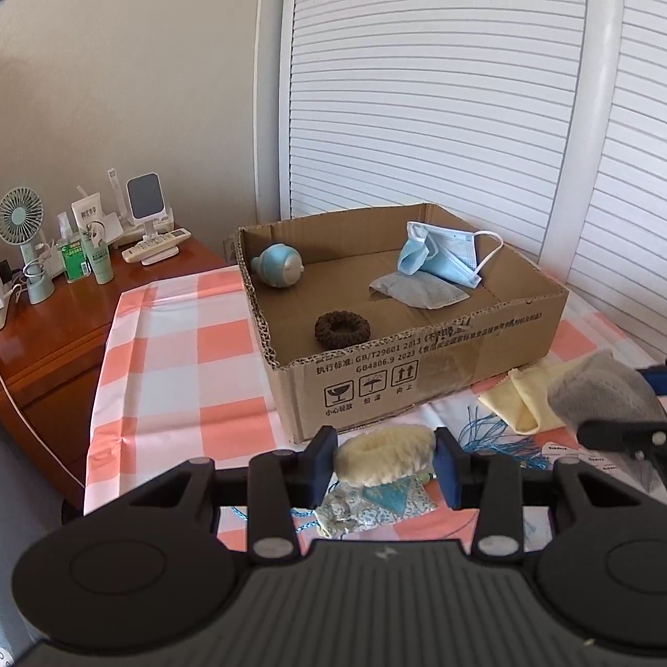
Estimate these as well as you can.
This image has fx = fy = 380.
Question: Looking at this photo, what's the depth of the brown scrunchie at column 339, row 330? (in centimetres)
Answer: 33.2

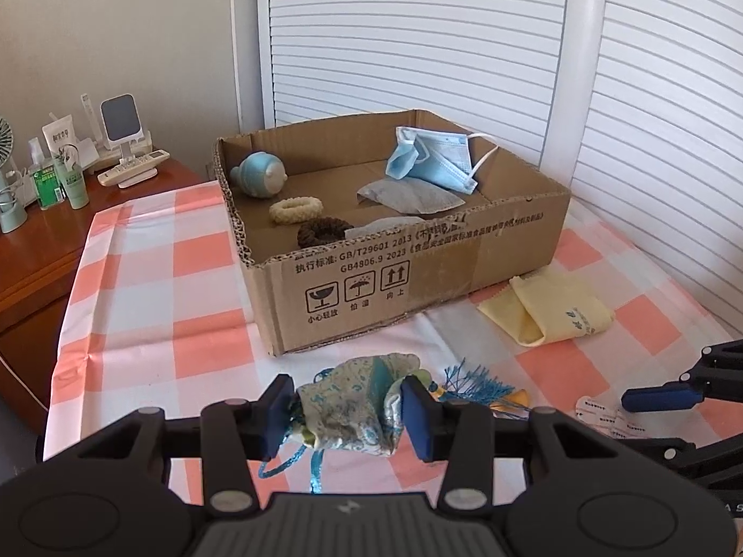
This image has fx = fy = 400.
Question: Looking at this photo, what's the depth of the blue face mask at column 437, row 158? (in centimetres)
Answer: 38.4

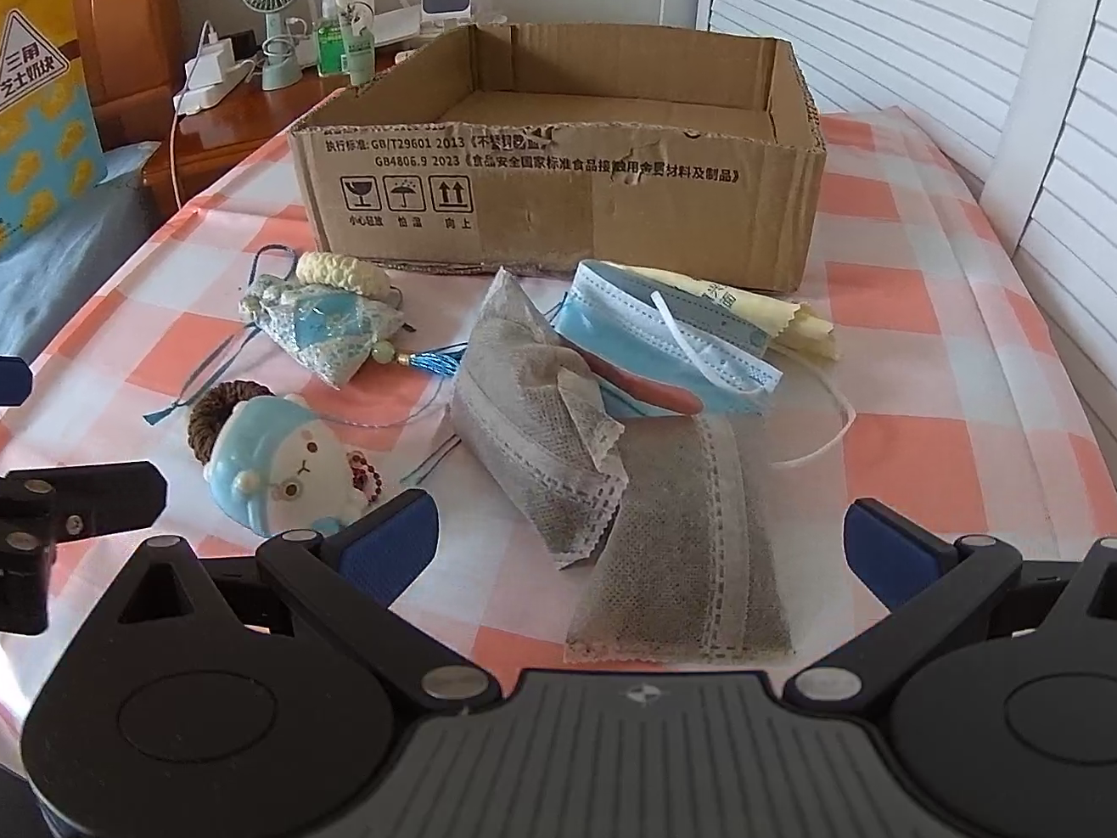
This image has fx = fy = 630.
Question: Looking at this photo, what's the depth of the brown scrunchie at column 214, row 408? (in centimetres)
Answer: 21.5

